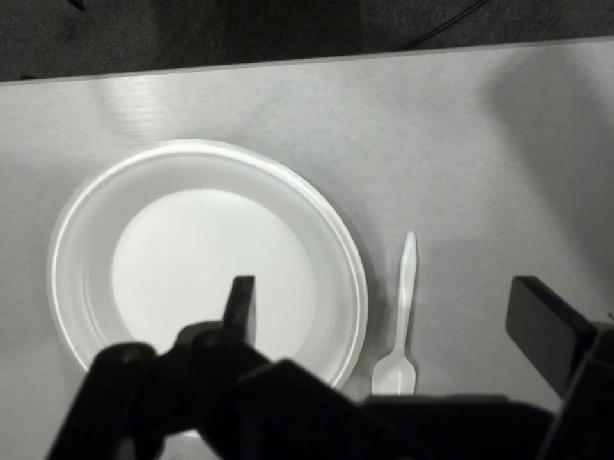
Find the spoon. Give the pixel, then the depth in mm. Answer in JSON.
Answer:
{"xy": [405, 303], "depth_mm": 327}

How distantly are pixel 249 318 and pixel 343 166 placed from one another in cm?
19.5

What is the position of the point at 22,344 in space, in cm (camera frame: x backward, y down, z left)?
(-36.7, 9.2, 22.8)

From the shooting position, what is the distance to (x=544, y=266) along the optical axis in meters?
0.316

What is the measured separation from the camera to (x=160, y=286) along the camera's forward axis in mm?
341

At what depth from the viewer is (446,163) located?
0.997 ft

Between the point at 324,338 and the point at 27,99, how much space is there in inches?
10.37

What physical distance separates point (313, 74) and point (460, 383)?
0.240 m

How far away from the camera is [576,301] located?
32.1 centimetres

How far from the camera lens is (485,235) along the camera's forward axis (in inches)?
12.31

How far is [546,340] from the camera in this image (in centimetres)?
13.9

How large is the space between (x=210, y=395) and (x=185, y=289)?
237 mm

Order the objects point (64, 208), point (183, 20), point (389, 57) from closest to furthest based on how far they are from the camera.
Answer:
1. point (389, 57)
2. point (64, 208)
3. point (183, 20)

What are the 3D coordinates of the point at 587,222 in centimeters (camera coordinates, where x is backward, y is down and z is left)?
(-30.6, -0.5, -17.8)

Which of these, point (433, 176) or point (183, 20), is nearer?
point (433, 176)

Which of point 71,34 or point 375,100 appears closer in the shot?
point 375,100

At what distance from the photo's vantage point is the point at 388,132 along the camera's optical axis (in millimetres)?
302

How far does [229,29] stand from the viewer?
1.027 metres
